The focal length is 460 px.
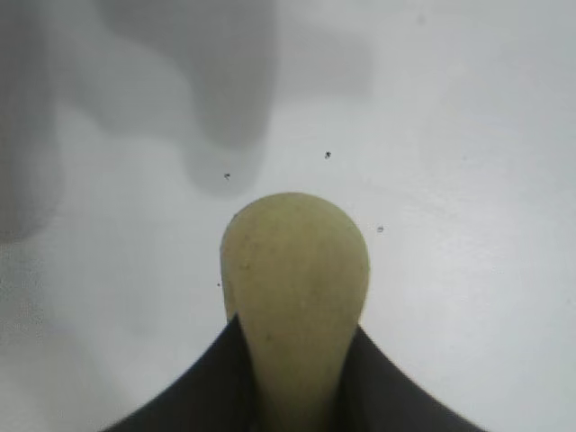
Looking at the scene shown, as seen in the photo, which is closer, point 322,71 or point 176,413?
point 176,413

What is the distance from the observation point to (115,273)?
0.305 m

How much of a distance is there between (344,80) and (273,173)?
7.2cm

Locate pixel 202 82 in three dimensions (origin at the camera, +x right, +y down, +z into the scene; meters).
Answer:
(-0.055, -0.077, 0.288)

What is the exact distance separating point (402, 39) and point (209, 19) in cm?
11.7

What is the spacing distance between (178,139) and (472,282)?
206mm

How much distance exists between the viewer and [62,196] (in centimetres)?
30.1

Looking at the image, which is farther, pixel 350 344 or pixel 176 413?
pixel 350 344

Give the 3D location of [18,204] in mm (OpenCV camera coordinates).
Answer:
(-177, -1, 303)

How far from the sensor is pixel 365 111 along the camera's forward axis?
0.285m

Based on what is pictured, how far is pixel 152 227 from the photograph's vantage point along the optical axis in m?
0.300

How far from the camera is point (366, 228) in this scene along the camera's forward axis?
0.293 metres

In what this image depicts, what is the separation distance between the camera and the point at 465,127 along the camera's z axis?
11.12 inches

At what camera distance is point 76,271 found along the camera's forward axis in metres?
0.306

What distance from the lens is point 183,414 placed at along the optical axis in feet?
0.218

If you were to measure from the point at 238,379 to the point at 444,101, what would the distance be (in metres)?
0.246

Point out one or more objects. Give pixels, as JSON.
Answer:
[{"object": "pastry", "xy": [295, 270]}]

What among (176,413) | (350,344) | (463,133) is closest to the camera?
(176,413)
